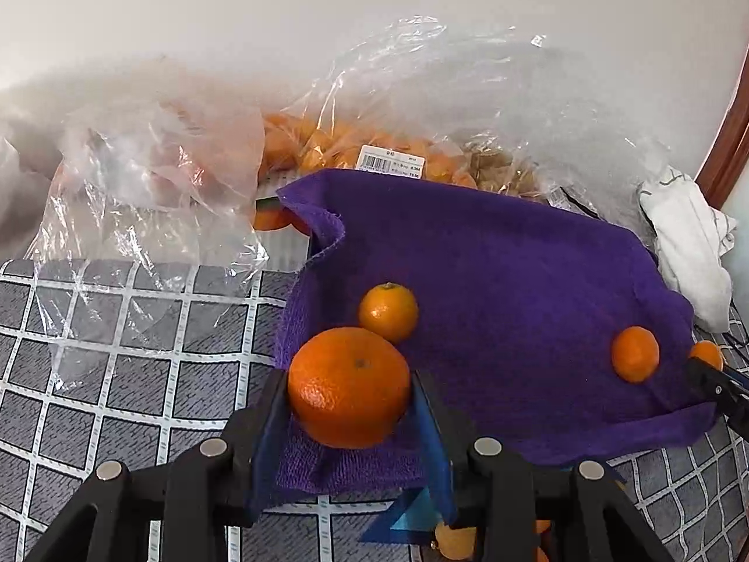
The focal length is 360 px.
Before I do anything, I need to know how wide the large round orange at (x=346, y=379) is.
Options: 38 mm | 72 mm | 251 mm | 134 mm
38 mm
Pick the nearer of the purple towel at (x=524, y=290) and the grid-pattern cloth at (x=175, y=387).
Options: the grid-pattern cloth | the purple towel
the grid-pattern cloth
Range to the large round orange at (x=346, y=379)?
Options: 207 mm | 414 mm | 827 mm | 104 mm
104 mm
